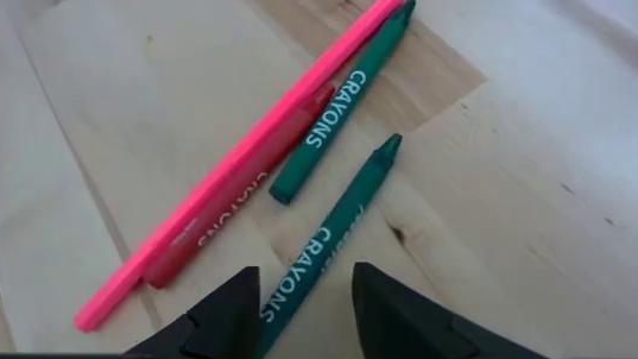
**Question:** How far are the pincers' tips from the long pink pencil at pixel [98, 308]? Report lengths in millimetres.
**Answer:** 60

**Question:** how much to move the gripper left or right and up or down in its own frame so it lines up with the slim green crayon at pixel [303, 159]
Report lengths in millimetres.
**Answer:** left: 2, up: 34

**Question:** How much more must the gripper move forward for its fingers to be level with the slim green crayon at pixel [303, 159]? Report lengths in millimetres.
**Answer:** 12

